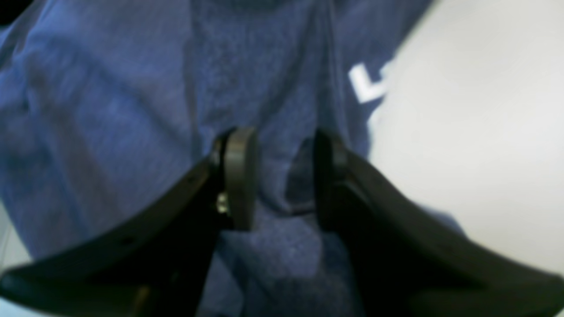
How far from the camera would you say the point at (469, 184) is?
0.119 metres
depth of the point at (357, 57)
0.129 metres
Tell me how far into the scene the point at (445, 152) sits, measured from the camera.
0.125 metres
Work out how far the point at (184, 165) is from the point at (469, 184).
0.150 metres
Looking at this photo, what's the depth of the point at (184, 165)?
0.138 metres
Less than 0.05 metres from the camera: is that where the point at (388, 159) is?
No
